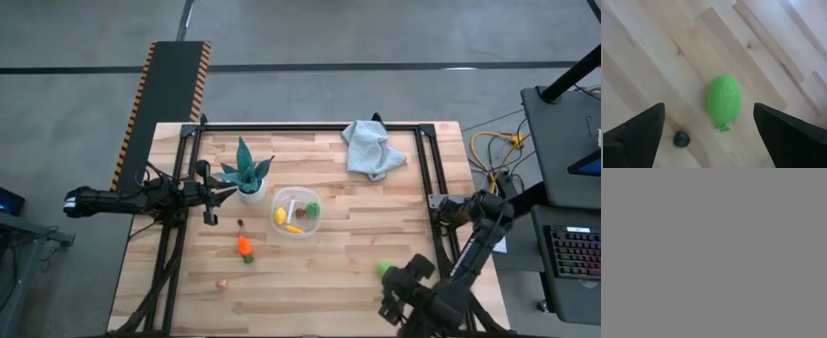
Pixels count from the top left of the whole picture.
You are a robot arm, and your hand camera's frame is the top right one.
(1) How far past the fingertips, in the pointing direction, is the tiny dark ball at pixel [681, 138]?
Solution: About 0.081 metres
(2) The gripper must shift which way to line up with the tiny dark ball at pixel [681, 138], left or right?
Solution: Left
